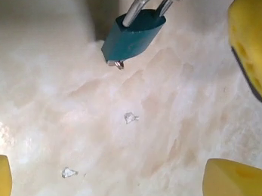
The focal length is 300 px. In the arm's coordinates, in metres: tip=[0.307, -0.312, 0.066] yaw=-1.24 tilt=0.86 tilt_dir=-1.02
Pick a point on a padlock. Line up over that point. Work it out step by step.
Padlock: pixel (135, 37)
Going straight down, the gripper lands at: (17, 120)
Gap right in the picture ≈ 0.045 m
Gap up in the picture ≈ 0.033 m
Picture right, in the arm's axes = (cos(yaw), sin(yaw)) = (cos(-1.24), sin(-1.24)) = (0.325, -0.946)
Picture up, in the arm's axes = (-sin(yaw), cos(yaw)) = (0.946, 0.325)
Move = gap right × picture right + gap up × picture up = 0.045 × (0.325, -0.946) + 0.033 × (0.946, 0.325) = (0.046, -0.032) m
Target = tip + move = (0.307, -0.312) + (0.046, -0.032) = (0.353, -0.344) m
Length of the move = √(0.046² + (-0.032)²) = 0.056 m
Lined up before moving (within 0.02 m)? 0.056 ≥ 0.02, so no
